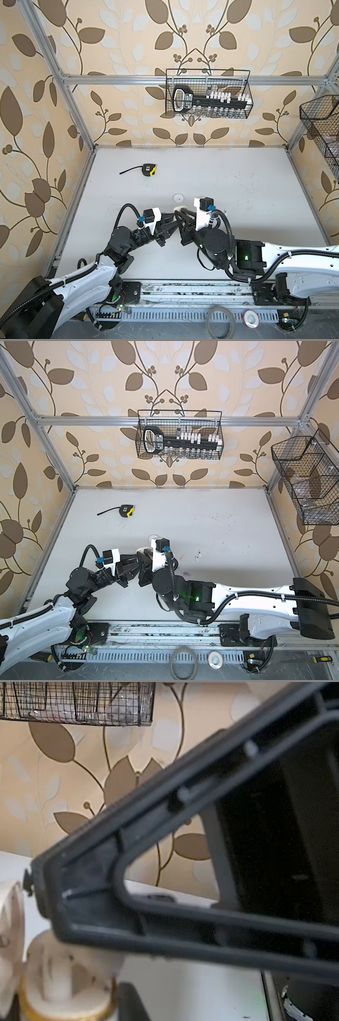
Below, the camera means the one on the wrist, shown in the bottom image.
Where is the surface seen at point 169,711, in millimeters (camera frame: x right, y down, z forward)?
(-3, -266, 696)

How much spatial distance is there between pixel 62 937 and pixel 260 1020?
1.465 ft

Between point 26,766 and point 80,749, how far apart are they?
0.153 meters

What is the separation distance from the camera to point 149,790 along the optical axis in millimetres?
79

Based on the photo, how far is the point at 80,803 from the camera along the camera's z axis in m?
0.775

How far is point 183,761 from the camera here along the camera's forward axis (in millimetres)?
83

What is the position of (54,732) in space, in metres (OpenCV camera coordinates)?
(-0.262, -0.258, 0.734)

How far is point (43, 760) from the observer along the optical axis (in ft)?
2.482

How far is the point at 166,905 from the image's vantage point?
79mm

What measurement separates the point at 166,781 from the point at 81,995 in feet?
0.160

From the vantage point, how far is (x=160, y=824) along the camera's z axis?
0.083 m

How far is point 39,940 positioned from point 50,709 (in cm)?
65.0

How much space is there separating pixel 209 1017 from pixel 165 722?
1.634 feet

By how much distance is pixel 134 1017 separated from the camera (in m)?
0.079

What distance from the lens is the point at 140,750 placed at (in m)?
0.725

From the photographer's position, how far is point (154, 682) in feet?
2.115

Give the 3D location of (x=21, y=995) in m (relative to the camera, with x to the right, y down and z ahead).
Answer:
(-0.033, 0.031, 0.075)
